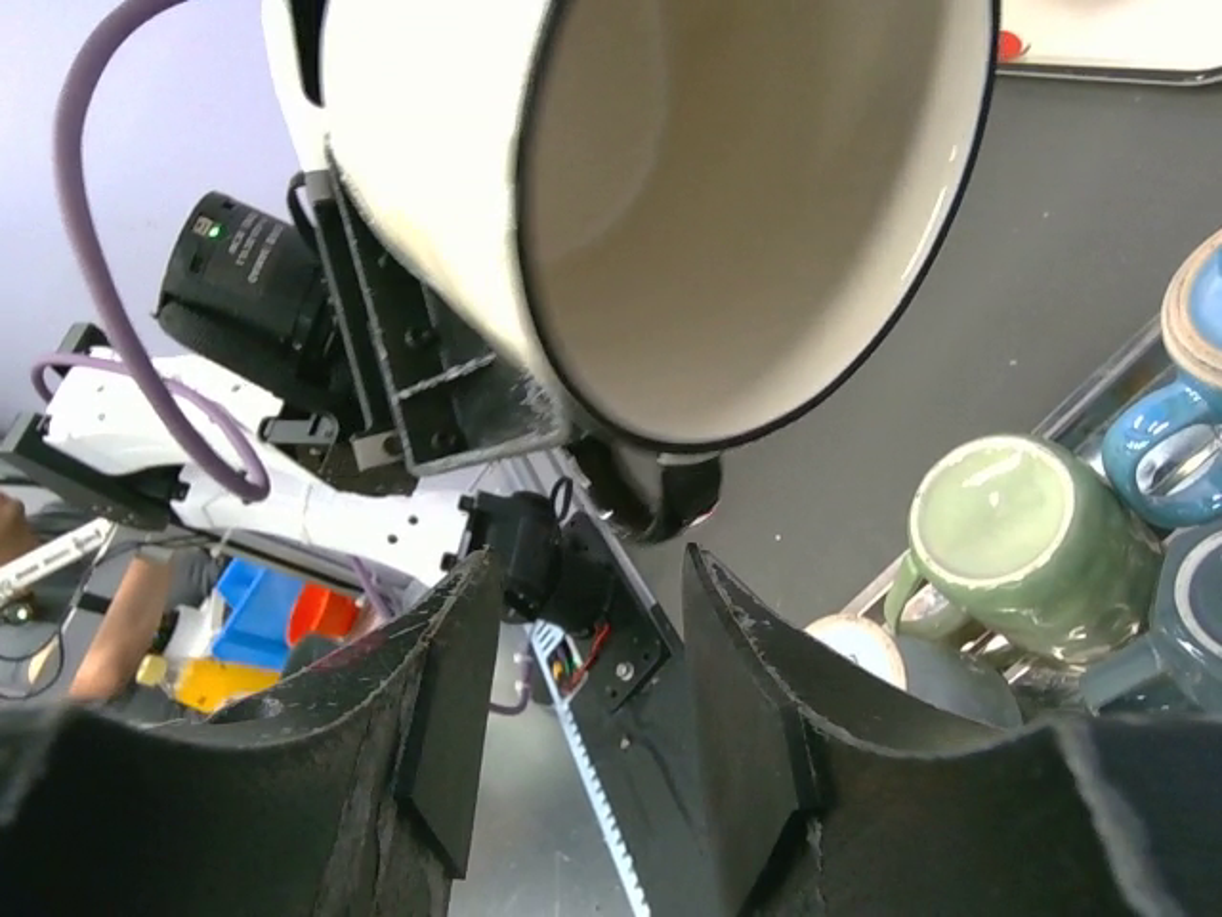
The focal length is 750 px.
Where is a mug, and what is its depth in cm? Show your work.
Location: (1020, 535)
Edge pixels: (1011, 642), (1049, 441)
Size in the image = sqrt((1049 - 1011)^2 + (642 - 441)^2) = 205 px
True size ≈ 9.3 cm
Depth = focal length * true size / size in the image = 750 * 9.3 / 205 = 34.0 cm
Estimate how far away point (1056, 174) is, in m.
0.480
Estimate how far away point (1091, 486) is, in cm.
30.7
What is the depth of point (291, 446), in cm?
35.0
